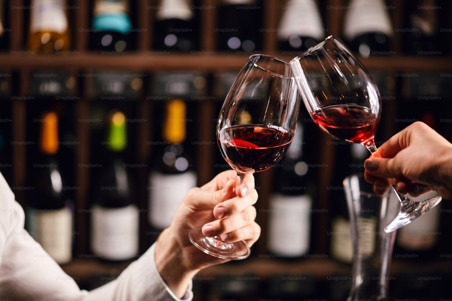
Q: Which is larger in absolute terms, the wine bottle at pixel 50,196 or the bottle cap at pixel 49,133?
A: the wine bottle
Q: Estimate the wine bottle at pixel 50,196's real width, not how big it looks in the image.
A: 6.8 cm
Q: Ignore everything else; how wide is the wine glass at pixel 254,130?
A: 8.7 cm
